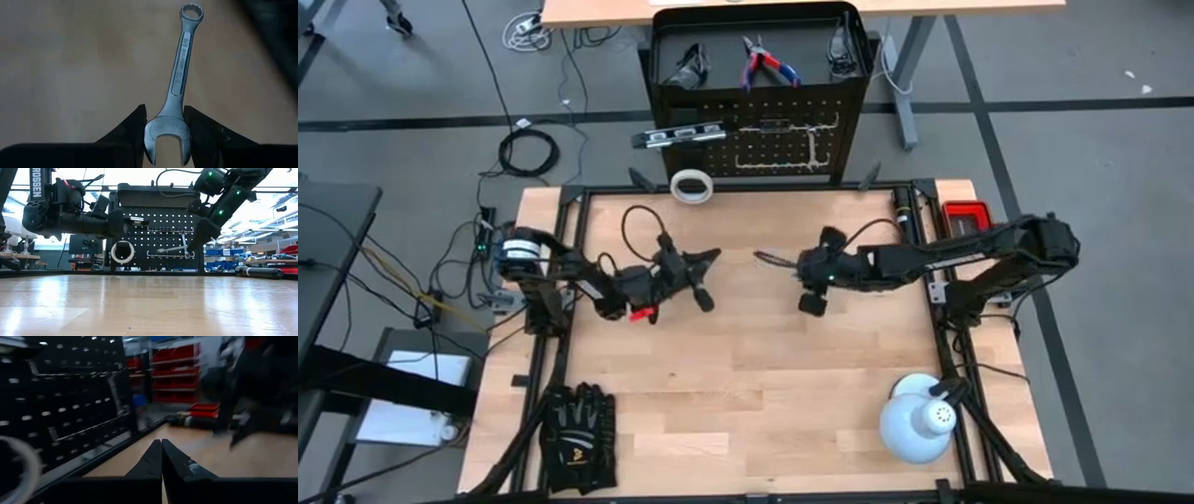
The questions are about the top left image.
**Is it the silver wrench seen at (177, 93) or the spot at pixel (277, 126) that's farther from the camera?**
Between the silver wrench seen at (177, 93) and the spot at pixel (277, 126), the greater distance from the camera belongs to the spot at pixel (277, 126).

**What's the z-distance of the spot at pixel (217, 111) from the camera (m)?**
From the viewpoint of this photo, the spot at pixel (217, 111) is 0.216 m away.

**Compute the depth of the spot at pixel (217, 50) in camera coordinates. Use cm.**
From the lens, the spot at pixel (217, 50) is about 26.1 cm away.

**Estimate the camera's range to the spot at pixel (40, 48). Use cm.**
The camera sees the spot at pixel (40, 48) at a depth of 18.8 cm.

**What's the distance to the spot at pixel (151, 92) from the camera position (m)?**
The camera is separated from the spot at pixel (151, 92) by 0.202 m.

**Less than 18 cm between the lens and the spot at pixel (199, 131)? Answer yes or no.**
Yes

